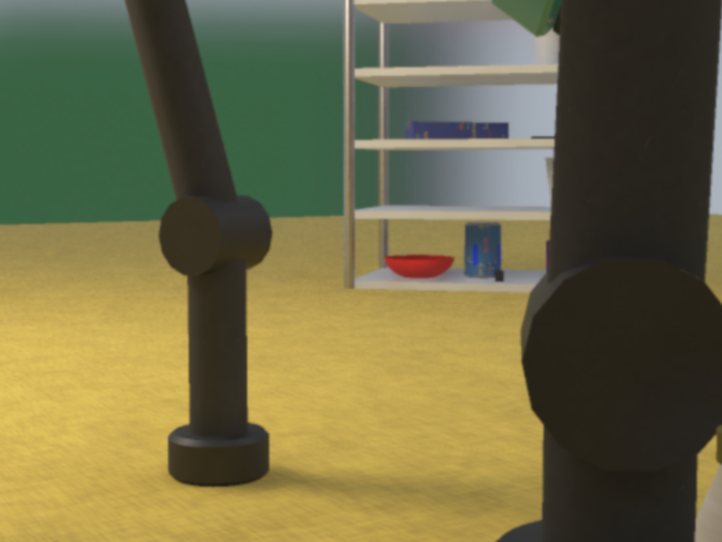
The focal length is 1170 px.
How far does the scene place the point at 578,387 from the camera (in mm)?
556

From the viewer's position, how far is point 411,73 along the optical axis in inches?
88.07

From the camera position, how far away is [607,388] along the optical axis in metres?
0.555

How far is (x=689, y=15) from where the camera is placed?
1.824 ft

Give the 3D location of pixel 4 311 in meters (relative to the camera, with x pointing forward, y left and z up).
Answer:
(1.938, 0.589, -0.067)

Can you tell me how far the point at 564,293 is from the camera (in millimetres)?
553

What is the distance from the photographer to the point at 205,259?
855 mm

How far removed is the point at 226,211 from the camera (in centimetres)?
86.1

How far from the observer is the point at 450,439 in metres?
1.021

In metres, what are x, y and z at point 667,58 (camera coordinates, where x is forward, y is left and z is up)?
(0.555, -0.145, 0.101)

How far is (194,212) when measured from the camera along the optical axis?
2.811 feet
